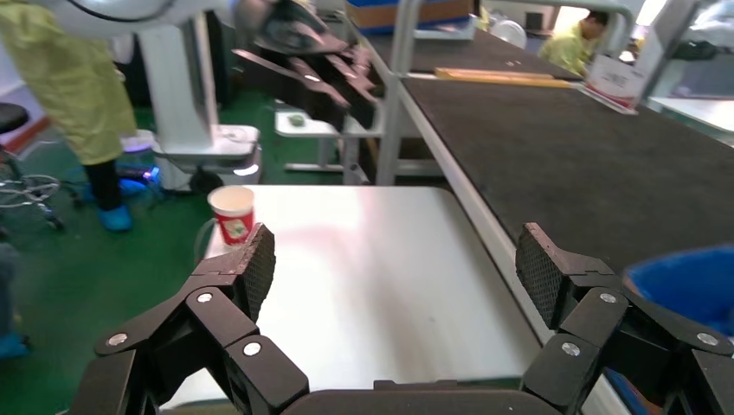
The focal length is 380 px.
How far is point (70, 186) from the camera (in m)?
2.323
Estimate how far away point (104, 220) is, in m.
2.038
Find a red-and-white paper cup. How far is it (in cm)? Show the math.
Position in the image: (230, 198)
Endpoints: (215, 215), (253, 215)
Size in the image = 253 - 215 = 38 px
True size ≈ 7.2 cm
Depth = focal length · true size / size in the image = 380 · 7.2 / 38 = 72.0 cm
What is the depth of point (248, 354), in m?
0.080
